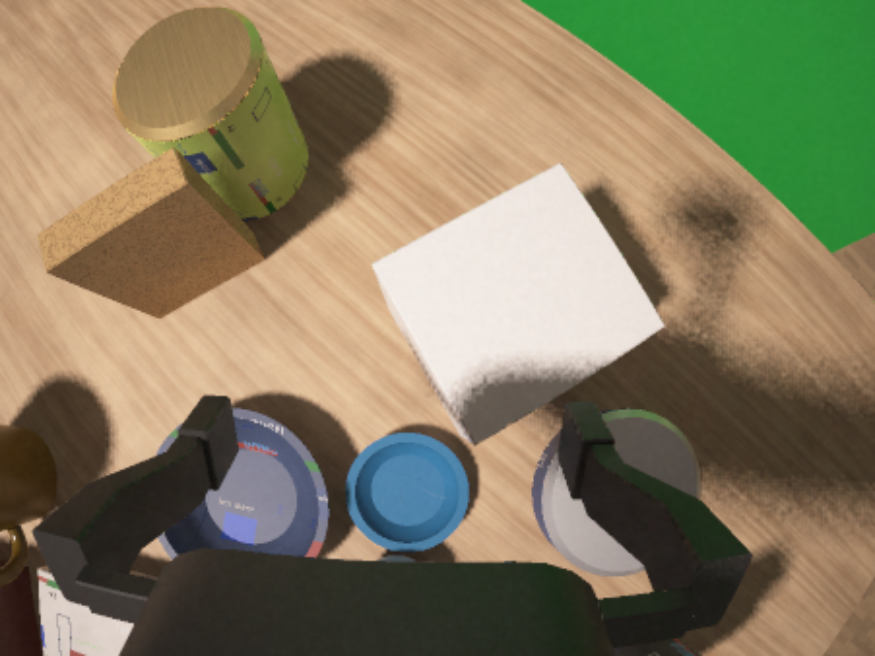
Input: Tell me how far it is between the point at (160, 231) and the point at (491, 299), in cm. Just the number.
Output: 14.1
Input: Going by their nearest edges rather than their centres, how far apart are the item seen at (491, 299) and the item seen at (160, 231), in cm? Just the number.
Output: 7.7
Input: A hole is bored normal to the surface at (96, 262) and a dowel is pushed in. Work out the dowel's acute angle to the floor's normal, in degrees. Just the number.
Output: 90
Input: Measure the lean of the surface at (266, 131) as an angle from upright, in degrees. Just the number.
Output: 0
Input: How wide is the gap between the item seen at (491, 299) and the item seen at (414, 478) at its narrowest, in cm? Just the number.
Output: 0.9
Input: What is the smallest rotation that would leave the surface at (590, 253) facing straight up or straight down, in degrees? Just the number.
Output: 0
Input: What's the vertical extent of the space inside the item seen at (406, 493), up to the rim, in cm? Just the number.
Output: 1.0
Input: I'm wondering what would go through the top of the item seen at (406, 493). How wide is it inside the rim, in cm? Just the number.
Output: 5.2
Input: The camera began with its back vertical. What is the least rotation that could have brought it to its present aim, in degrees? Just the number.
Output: 81
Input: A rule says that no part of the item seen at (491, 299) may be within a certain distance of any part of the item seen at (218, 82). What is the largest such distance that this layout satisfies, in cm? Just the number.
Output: 8.6
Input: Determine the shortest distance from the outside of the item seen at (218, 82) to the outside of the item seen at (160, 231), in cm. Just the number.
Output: 0.6
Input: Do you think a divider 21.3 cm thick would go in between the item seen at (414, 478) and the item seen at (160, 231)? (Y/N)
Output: N.
